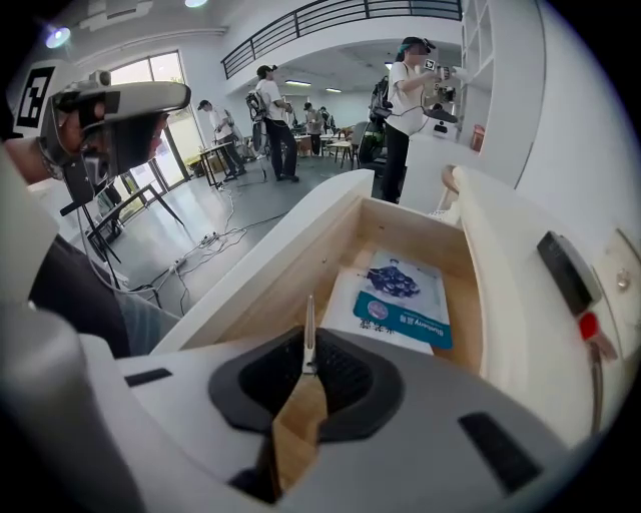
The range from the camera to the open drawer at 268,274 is 12.5 centimeters.
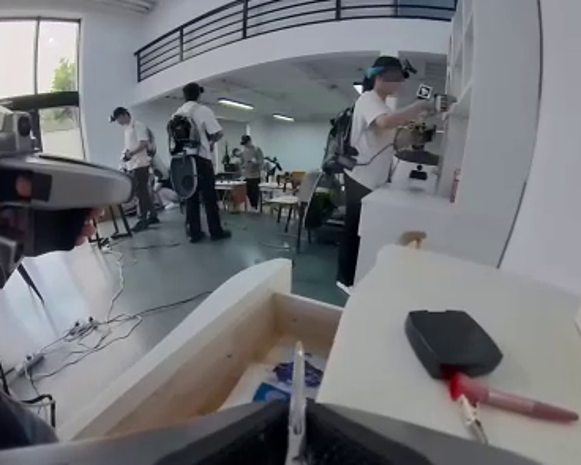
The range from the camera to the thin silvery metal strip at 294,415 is 8.3 centimeters.
